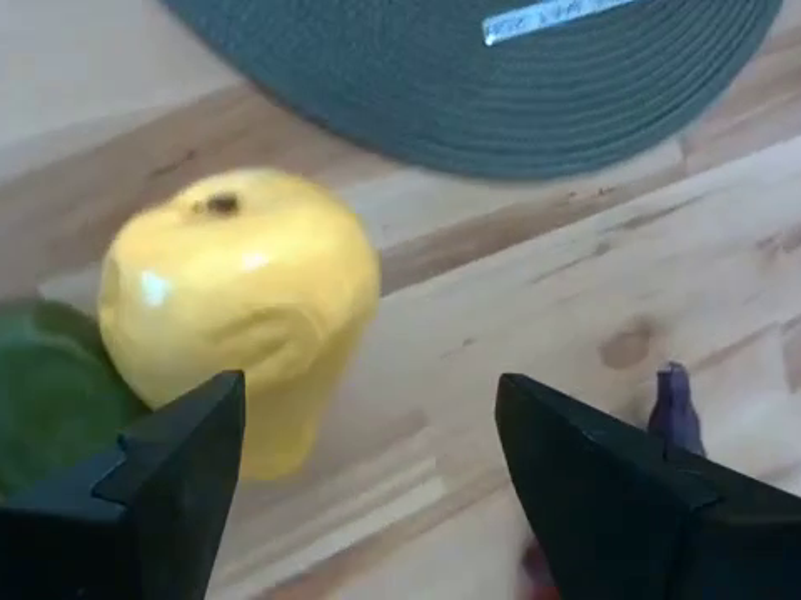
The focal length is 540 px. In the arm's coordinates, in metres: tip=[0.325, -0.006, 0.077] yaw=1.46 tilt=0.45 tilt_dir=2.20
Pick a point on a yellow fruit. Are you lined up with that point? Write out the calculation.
Yellow fruit: at (239, 312)
Going straight down, the gripper lands at: (324, 370)
Gap right in the picture ≈ -0.023 m
Gap up in the picture ≈ 0.016 m
Picture right, in the arm's axes = (cos(yaw), sin(yaw)) = (cos(1.46), sin(1.46)) = (0.111, 0.994)
Picture up, in the arm's axes = (-sin(yaw), cos(yaw)) = (-0.994, 0.111)
Move = gap right × picture right + gap up × picture up = -0.023 × (0.111, 0.994) + 0.016 × (-0.994, 0.111) = (-0.018, -0.021) m
Goal = tip + move = (0.325, -0.006) + (-0.018, -0.021) = (0.307, -0.027) m
Length of the move = √((-0.018)² + (-0.021)²) = 0.028 m
Lined up (within 0.02 m)? 0.028 ≥ 0.02, so no
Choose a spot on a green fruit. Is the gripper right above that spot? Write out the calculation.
Green fruit: at (12, 395)
Going straight down, the gripper lands at: (324, 370)
Gap right in the picture ≈ -0.078 m
Gap up in the picture ≈ -0.006 m
Picture right, in the arm's axes = (cos(yaw), sin(yaw)) = (cos(1.46), sin(1.46)) = (0.111, 0.994)
Picture up, in the arm's axes = (-sin(yaw), cos(yaw)) = (-0.994, 0.111)
Move = gap right × picture right + gap up × picture up = -0.078 × (0.111, 0.994) + (-0.006) × (-0.994, 0.111) = (-0.003, -0.078) m
Goal = tip + move = (0.325, -0.006) + (-0.003, -0.078) = (0.322, -0.084) m
Length of the move = √((-0.003)² + (-0.078)²) = 0.078 m
Lined up (within 0.02 m)? 0.078 ≥ 0.02, so no
